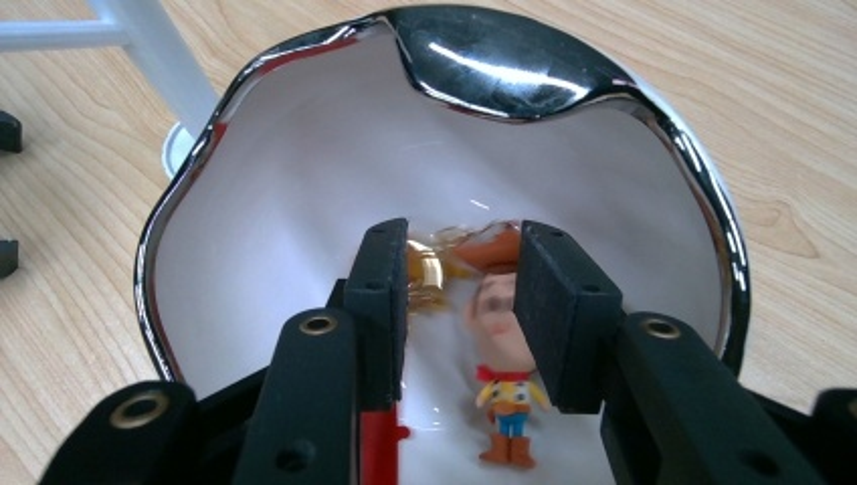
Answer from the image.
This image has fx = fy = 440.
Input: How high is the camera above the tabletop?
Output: 17.8 centimeters
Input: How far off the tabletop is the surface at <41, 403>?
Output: 0.0 centimeters
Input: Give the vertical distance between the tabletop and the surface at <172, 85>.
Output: 5.9 centimeters
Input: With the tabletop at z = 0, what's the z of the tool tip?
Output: 7.3 centimeters
